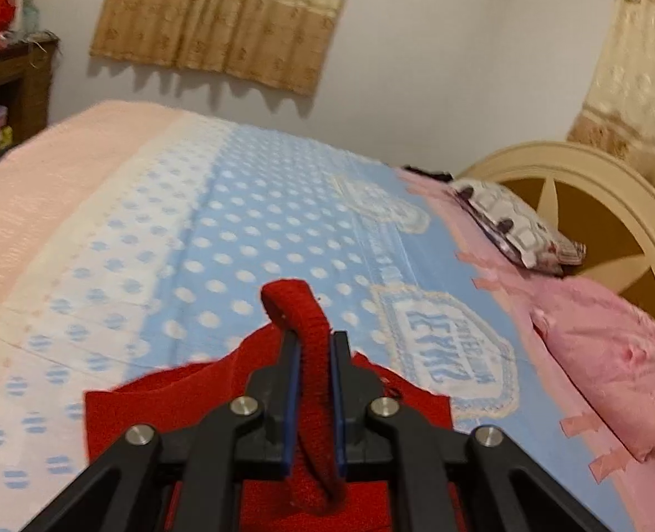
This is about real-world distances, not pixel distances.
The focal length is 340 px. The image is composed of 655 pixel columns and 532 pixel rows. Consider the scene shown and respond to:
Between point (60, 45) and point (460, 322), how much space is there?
269.1 centimetres

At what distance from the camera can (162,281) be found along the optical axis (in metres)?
0.451

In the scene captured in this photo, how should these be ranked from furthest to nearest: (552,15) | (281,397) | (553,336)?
(552,15), (553,336), (281,397)

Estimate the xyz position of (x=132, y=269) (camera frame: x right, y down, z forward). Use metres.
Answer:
(-0.293, 0.007, 0.449)

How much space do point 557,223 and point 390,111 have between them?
1.361 metres

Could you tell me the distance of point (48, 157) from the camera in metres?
0.577

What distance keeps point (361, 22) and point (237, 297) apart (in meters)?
2.019

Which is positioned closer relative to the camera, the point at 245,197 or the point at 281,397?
the point at 281,397

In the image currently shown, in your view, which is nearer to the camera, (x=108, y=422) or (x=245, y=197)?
(x=108, y=422)

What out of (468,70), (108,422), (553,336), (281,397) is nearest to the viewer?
(281,397)

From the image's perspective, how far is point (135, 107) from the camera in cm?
104.1

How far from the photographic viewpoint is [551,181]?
1263mm

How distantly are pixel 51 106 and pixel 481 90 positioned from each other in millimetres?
2955

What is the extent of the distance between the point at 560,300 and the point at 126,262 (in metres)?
0.944

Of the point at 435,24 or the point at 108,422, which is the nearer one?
the point at 108,422

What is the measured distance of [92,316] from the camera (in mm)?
358

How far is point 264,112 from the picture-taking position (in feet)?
6.529

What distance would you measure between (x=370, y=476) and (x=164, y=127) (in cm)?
114.7

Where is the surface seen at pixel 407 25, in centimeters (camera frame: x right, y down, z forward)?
(53.9, -155.0, 174.2)

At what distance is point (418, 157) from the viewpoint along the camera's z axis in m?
2.330

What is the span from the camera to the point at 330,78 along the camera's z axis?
191.8 cm

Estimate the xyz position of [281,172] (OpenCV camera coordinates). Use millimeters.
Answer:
(-131, -267, 938)

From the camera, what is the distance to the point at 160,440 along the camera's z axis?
64mm
